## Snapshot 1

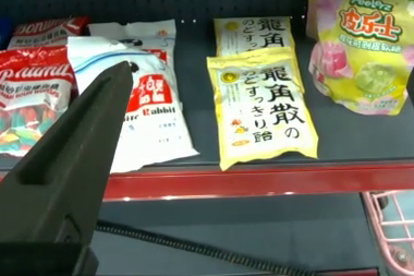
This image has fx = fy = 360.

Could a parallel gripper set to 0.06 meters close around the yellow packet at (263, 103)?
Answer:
Nope.
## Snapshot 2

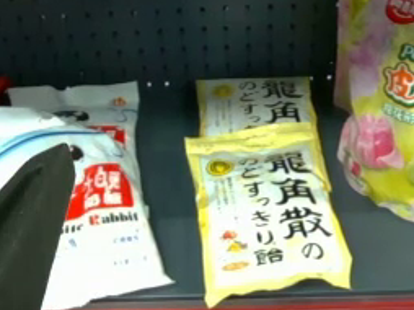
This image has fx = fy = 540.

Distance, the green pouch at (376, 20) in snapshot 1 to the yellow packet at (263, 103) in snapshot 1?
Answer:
Approx. 0.170 meters.
